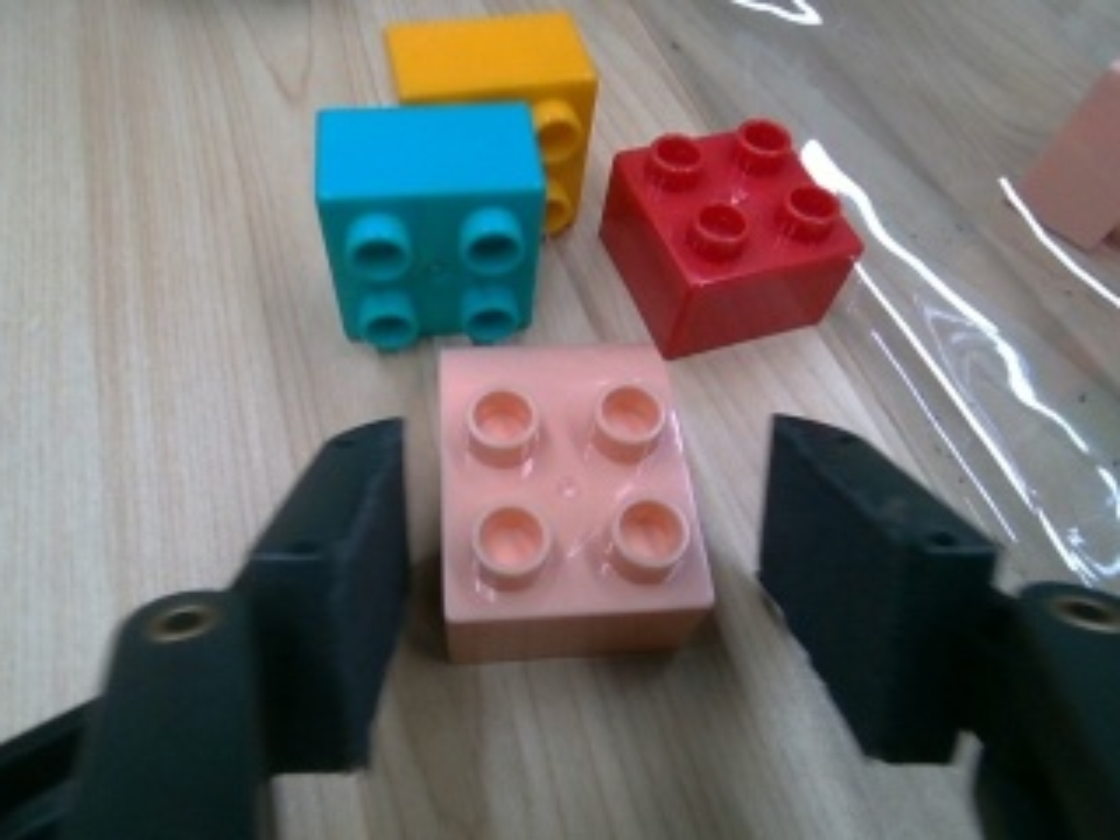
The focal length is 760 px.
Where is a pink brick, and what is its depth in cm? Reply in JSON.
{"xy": [572, 547], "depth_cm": 8.4}
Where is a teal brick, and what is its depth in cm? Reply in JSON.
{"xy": [428, 180], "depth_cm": 10.3}
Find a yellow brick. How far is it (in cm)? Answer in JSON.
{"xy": [484, 61], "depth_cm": 11.8}
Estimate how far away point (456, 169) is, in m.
0.104
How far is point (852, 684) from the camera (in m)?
0.073
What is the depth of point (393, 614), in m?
0.081
